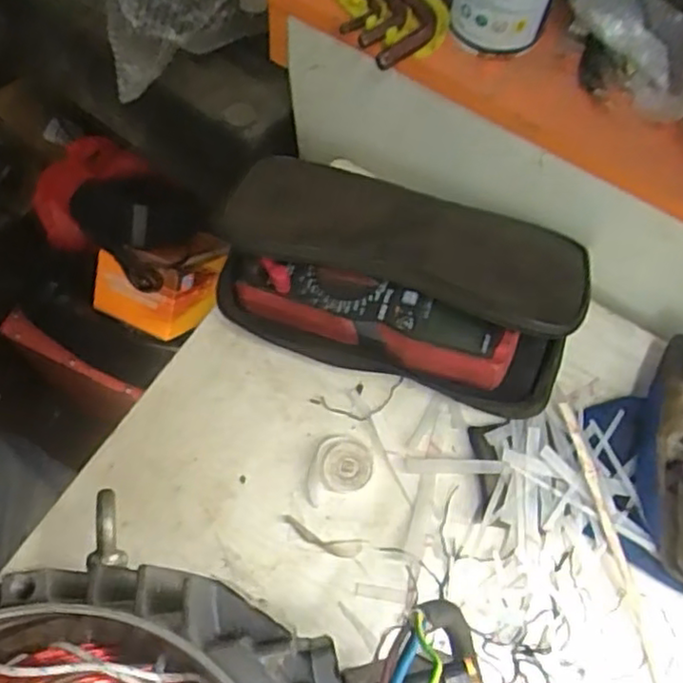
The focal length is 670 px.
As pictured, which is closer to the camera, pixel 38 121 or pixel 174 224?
pixel 174 224

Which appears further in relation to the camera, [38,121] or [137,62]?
[38,121]

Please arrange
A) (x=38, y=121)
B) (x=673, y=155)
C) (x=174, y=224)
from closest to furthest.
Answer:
(x=673, y=155) < (x=174, y=224) < (x=38, y=121)

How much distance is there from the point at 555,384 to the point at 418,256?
0.441 ft

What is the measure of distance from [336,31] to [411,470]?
289 millimetres

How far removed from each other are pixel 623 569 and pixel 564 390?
11.9 cm

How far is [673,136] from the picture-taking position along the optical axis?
40.1 cm

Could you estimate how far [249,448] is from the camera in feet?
1.448

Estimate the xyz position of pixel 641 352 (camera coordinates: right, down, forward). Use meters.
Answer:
(0.213, 0.008, 0.475)

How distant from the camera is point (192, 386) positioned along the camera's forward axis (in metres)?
0.452

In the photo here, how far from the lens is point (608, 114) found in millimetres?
415

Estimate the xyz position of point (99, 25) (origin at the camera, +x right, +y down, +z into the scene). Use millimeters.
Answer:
(-207, -270, 574)

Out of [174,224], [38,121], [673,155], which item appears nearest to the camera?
[673,155]

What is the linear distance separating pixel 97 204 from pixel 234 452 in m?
0.435

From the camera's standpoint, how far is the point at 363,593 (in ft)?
1.358

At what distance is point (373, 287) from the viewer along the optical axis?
43.9cm

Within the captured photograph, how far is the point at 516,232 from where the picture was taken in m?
0.474

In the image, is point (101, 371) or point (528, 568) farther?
point (101, 371)

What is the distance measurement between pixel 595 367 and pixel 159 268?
445 millimetres

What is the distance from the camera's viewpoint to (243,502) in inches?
16.90

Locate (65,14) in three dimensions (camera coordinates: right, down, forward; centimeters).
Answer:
(-25.1, -29.7, 61.0)

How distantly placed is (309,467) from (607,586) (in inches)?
7.84

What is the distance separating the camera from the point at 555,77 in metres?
0.428
